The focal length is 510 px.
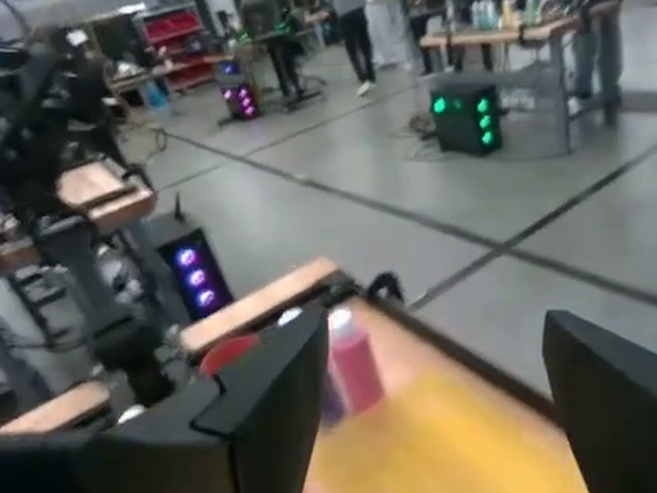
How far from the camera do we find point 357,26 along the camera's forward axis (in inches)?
220.38

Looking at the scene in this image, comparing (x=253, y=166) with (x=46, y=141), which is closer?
(x=46, y=141)

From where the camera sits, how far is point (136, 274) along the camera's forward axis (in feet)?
9.174

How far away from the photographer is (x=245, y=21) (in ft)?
20.184

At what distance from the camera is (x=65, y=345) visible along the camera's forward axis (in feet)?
7.862

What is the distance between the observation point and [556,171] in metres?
3.136

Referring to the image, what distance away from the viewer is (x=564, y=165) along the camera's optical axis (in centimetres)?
317.4

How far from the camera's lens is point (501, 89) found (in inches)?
144.82

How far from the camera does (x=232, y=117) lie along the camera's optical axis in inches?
278.13

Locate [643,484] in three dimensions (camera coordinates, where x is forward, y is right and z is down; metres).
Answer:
(0.067, 0.045, 0.034)

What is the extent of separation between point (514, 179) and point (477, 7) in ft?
4.379

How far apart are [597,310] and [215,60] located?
18.809ft

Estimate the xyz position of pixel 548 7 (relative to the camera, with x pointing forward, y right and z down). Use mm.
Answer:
(3162, 1433, -1561)

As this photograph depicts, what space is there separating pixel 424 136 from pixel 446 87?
67.8 centimetres

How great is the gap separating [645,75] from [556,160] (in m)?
1.959

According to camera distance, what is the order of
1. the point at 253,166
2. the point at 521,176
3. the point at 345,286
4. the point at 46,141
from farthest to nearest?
1. the point at 253,166
2. the point at 521,176
3. the point at 345,286
4. the point at 46,141

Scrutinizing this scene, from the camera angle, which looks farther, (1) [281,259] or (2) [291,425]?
(1) [281,259]

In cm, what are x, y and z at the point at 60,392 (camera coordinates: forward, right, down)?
(212.9, -102.7, 56.7)

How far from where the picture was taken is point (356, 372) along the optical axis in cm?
62.2

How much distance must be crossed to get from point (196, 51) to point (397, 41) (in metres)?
2.434

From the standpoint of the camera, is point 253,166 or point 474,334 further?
point 253,166

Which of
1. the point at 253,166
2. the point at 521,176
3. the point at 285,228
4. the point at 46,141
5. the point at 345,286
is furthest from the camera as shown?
the point at 253,166

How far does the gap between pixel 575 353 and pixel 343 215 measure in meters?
3.395
